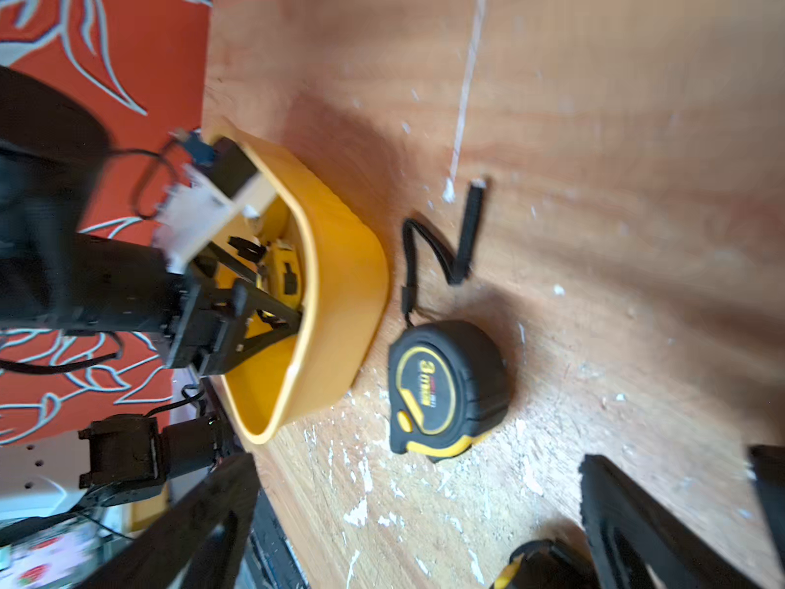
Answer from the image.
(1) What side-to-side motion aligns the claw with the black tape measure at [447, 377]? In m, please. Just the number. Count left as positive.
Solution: -0.010
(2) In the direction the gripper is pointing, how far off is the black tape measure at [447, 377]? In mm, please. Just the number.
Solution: 54
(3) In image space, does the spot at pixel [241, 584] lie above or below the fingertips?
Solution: below
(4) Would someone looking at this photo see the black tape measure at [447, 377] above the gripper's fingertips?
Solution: yes
